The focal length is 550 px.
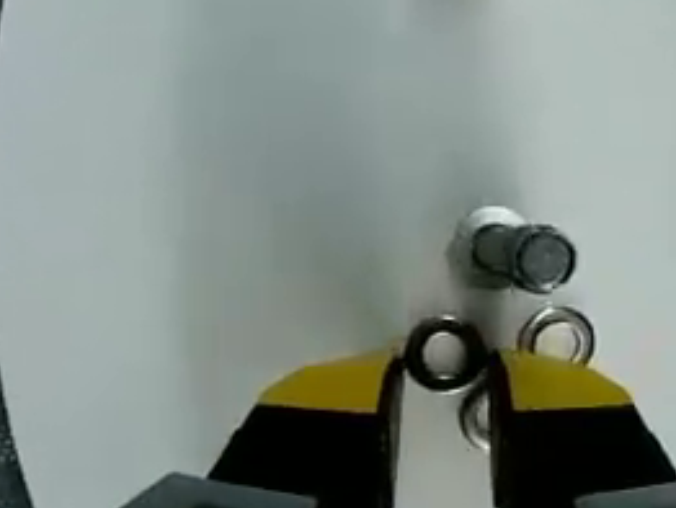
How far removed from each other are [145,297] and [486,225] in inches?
3.69

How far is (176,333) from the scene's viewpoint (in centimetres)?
14.6

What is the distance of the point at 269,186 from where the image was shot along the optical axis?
14.0cm

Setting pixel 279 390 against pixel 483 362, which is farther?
pixel 483 362

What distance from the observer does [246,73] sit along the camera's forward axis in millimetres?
140

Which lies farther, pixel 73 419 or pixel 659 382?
pixel 73 419

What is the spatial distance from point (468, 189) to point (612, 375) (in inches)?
2.46

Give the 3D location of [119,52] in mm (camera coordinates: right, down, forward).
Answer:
(-67, -56, 147)

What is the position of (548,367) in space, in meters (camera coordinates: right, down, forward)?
(0.040, 0.024, 0.101)

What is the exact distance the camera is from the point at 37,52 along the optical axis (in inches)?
6.03

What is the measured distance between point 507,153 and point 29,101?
0.485 feet

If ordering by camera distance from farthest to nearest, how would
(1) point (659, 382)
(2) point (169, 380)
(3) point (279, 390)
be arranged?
(2) point (169, 380) > (1) point (659, 382) > (3) point (279, 390)

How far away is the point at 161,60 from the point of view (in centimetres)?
14.5

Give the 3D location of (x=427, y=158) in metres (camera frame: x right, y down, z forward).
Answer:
(0.022, -0.024, 0.133)

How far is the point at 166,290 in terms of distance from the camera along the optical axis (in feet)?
0.480

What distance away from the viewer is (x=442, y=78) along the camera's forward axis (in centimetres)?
13.1

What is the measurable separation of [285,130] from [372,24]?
0.036 meters

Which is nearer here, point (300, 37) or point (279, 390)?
point (279, 390)

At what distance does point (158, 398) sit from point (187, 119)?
0.260 ft

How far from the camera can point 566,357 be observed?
0.129 metres

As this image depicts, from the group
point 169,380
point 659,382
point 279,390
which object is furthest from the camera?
point 169,380

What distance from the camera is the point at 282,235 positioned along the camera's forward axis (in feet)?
0.459

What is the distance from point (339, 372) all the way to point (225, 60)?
3.52 inches
